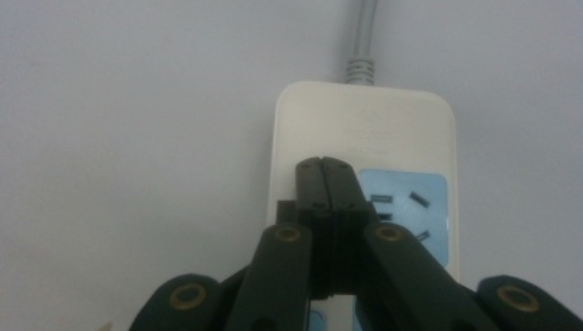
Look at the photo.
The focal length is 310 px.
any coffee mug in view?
No, no mug

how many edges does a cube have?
12 edges

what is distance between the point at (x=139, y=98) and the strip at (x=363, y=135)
102mm

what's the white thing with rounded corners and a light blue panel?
It's a power strip.

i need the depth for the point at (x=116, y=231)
133mm

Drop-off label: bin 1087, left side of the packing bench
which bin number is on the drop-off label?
The label says bin 1087.

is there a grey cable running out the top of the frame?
Yes, there is

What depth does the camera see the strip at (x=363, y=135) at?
118mm

